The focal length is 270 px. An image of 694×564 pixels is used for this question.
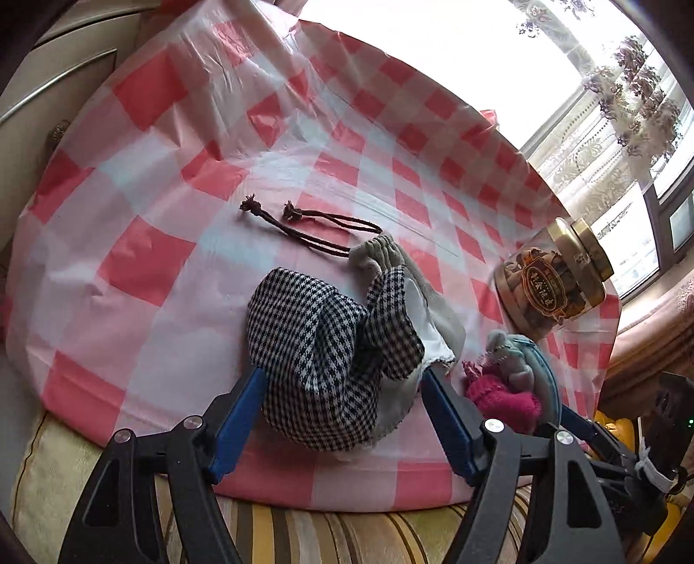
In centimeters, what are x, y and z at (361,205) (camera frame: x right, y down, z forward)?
(2.1, -10.3, 28.1)

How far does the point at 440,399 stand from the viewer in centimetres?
9.2

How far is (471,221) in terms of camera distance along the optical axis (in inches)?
17.09

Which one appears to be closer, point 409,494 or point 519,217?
point 409,494

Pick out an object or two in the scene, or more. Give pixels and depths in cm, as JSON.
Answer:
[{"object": "houndstooth pouch", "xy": [321, 360], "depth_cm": 11.2}, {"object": "tabletop", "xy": [143, 243], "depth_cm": 14.4}]

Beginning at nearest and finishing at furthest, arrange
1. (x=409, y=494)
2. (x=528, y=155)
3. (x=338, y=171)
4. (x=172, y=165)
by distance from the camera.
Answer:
(x=409, y=494) → (x=172, y=165) → (x=338, y=171) → (x=528, y=155)

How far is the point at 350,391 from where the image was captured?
11.0 centimetres

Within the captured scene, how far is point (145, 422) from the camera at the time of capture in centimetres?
10.1

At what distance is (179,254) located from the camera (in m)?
0.156

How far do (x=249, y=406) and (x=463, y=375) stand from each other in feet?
0.642

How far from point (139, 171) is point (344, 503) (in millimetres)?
262

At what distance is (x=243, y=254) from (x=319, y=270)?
0.195 ft

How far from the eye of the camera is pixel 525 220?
1.691 ft

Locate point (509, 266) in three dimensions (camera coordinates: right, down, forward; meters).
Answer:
(0.242, -0.048, 0.332)

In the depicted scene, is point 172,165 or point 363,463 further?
point 172,165

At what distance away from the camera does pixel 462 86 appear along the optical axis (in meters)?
0.399

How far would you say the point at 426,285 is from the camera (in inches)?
9.35

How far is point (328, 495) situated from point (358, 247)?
18.0 cm
